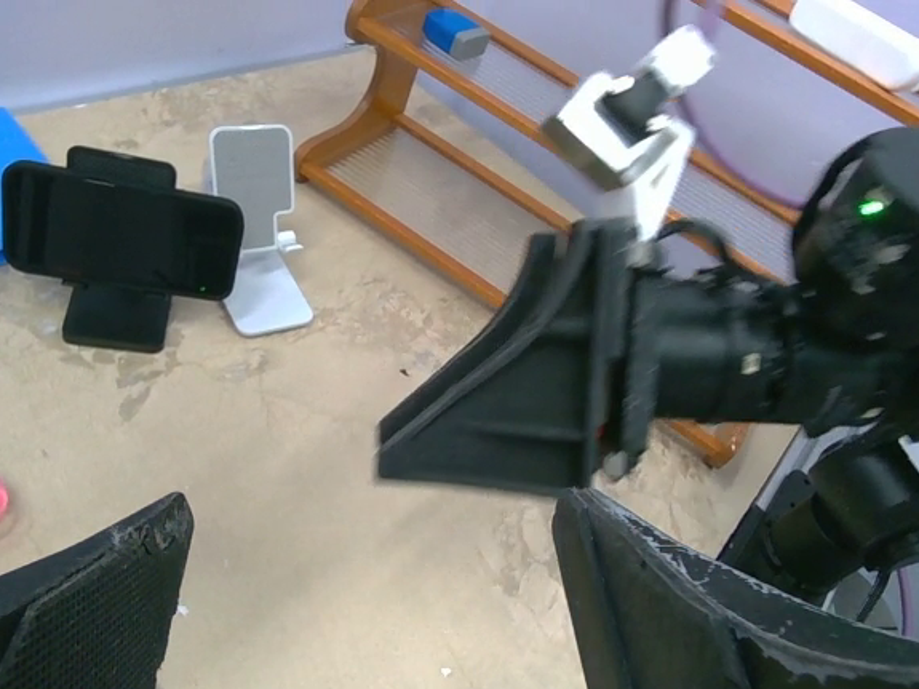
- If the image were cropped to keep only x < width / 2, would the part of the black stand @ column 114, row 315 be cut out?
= no
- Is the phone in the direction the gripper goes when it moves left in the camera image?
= yes
